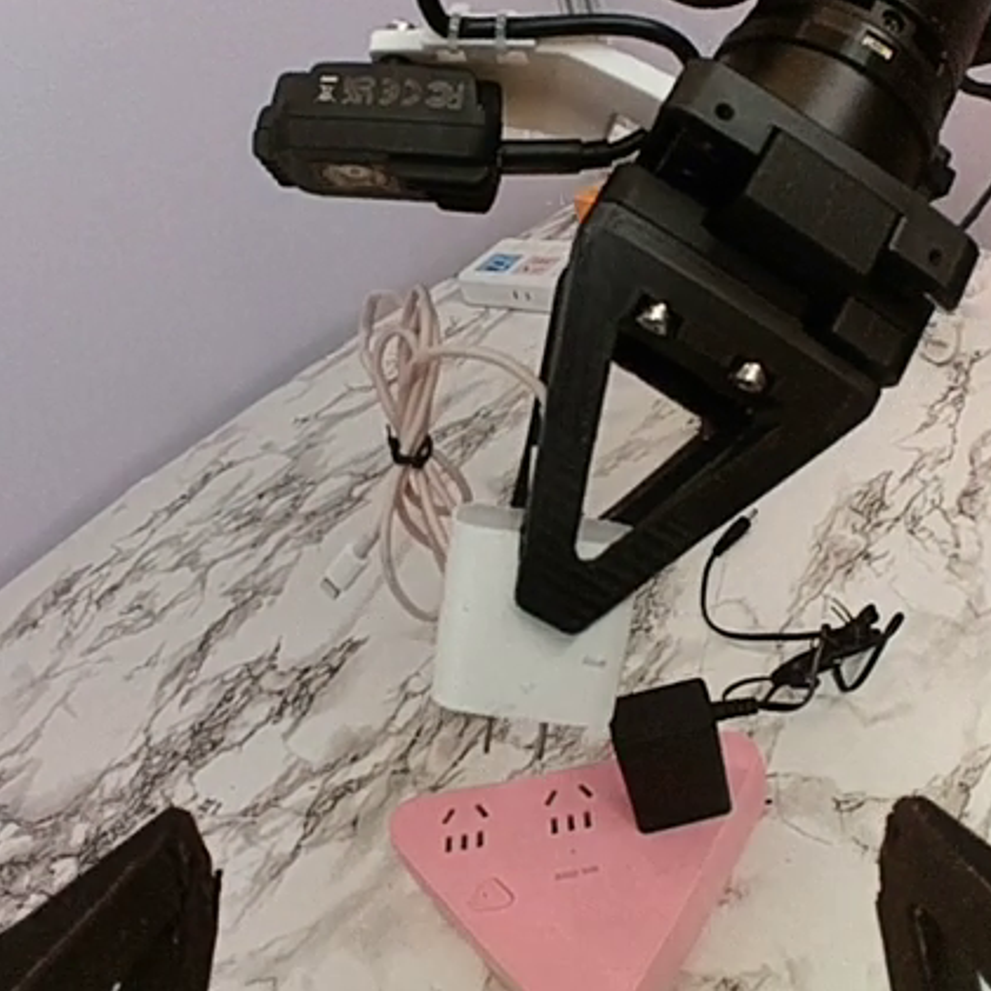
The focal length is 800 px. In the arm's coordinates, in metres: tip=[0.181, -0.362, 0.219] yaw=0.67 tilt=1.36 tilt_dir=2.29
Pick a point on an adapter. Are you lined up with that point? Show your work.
Adapter: pixel (504, 664)
Where the gripper would land, going straight down: below the image
Error right in the image ≈ -0.017 m
Error up in the image ≈ 0.062 m
Image right, in the arm's axes = (cos(yaw), sin(yaw)) = (cos(0.67), sin(0.67)) = (0.784, 0.621)
Image up, in the arm's axes = (-sin(yaw), cos(yaw)) = (-0.621, 0.784)
Move = error right * image right + error up * image up = -0.017 * (0.784, 0.621) + 0.062 * (-0.621, 0.784) = (-0.052, 0.038) m
Goal = tip + move = (0.181, -0.362) + (-0.052, 0.038) = (0.129, -0.324) m
Length of the move = sqrt((-0.052)^2 + 0.038^2) = 0.064 m
Lined up (within 0.02 m)? 0.064 >= 0.02, so no
